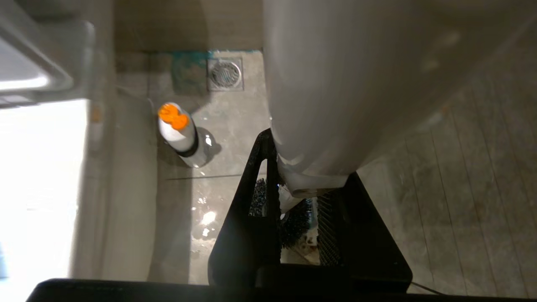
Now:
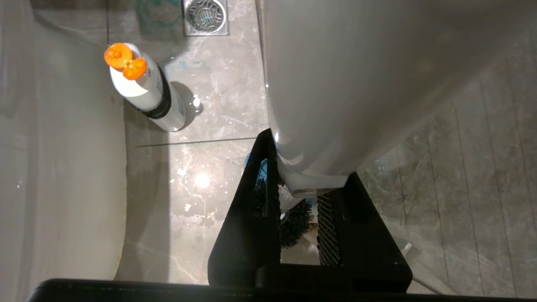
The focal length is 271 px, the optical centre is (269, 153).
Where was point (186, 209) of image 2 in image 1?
[204, 234]
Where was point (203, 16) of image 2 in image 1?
[223, 76]
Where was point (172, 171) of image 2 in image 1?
[194, 201]
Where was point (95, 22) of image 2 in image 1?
[139, 81]
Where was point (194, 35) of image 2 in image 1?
[216, 90]
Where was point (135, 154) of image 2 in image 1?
[164, 186]
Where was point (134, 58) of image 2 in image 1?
[179, 114]
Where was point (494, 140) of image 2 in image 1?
[471, 176]
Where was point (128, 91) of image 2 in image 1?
[171, 137]
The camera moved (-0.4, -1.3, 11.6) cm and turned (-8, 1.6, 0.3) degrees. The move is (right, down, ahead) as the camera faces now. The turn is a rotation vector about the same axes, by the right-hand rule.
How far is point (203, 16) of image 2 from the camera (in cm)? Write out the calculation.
Match in image 1: (223, 76)
Lens distortion: small
Corrected for the turn = (223, 76) rotated by (8, -1.6, -0.3) degrees = (212, 33)
Disparity in y = 33 − 16 = 17 px
Pixels from centre = 33 − 153 = -120 px
Depth = (focal length × move down − pixels from centre × move ahead) ÷ disparity = (271 × (-1.3) − (-120) × 11.6) ÷ 17 = (-352.3 − (-1392)) ÷ 17 = 1039.7 ÷ 17 = 61.2 cm
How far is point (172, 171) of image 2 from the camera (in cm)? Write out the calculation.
Match in image 1: (194, 201)
Lens distortion: small
Corrected for the turn = (194, 201) rotated by (8, -1.6, -0.3) degrees = (187, 163)
Disparity in x = 187 − 172 = 15 px
Pixels from centre = 187 − 269 = -82 px
Depth = (focal length × move right − pixels from centre × move ahead) ÷ disparity = (271 × (-0.4) − (-82) × 11.6) ÷ 15 = (-108.4 − (-951.2)) ÷ 15 = 842.8 ÷ 15 = 56.2 cm
